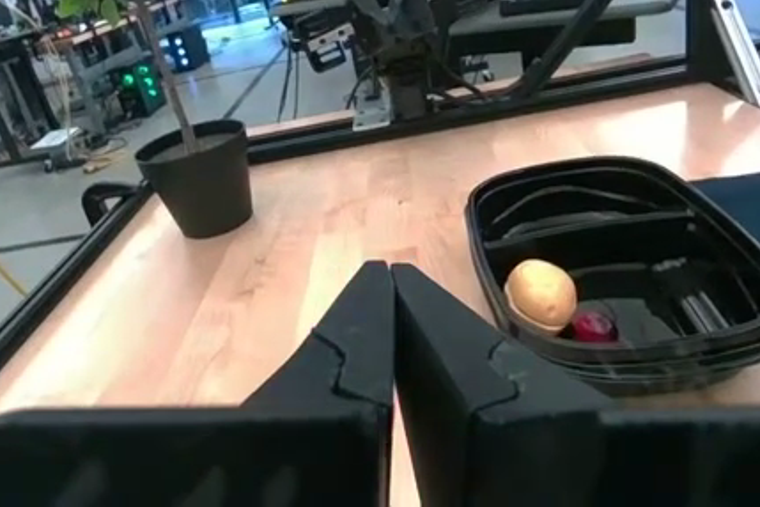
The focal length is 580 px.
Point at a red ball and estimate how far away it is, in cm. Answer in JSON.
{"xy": [596, 328], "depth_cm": 32.9}
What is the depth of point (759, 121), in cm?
57.3
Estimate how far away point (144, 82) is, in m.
5.29
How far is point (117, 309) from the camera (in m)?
0.52
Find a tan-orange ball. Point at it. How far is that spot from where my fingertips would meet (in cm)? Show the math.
Where the fingertips would meet: pixel (396, 293), depth ≈ 11.0 cm
Tan-orange ball: pixel (541, 293), depth ≈ 34.7 cm
Ahead = object depth - fingertip depth = 34.7 - 11.0 = 23.7 cm
Right of the fingertips ≈ 11.0 cm
Down from the fingertips ≈ 4.2 cm
Distance = sqrt(ahead^2 + right^2 + down^2) = sqrt(23.7^2 + 11.0^2 + 4.2^2) = 26.5 cm
